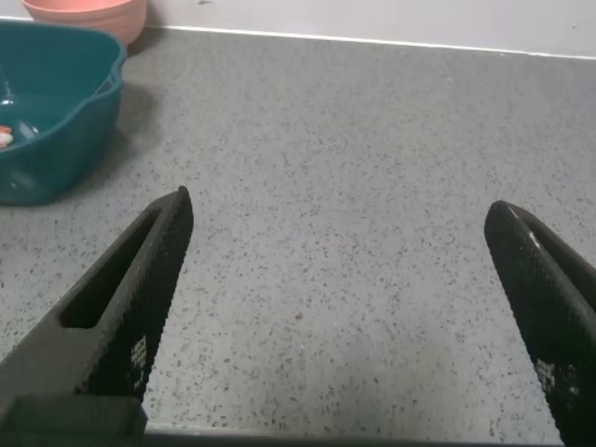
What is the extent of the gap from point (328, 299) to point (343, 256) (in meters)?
0.045

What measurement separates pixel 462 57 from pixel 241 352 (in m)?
0.553

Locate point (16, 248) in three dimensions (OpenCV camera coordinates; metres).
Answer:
(-0.226, 0.021, 0.325)

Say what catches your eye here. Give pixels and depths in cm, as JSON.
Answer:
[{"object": "basin", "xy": [35, 162], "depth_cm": 31.4}]

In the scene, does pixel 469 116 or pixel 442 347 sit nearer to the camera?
pixel 442 347

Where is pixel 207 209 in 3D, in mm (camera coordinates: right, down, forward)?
(-80, -13, 364)

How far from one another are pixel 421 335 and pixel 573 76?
1.705 ft

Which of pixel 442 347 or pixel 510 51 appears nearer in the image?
pixel 442 347

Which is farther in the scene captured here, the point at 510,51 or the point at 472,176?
the point at 510,51

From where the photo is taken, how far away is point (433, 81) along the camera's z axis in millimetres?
548

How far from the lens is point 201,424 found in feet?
0.779

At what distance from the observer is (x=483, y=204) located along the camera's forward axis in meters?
0.380

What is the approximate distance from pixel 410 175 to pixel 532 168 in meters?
0.135

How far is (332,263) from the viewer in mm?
325

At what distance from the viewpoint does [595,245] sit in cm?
34.7

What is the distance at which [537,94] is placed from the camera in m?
0.533

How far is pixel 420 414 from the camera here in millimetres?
244

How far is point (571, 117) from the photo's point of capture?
0.495 metres
